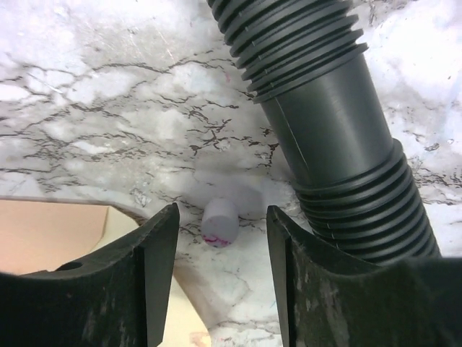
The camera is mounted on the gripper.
physical length of the small white cap:
0.027 metres
the small white cap grip opening:
0.019 metres
lens-to-small white cap distance:
0.144 metres
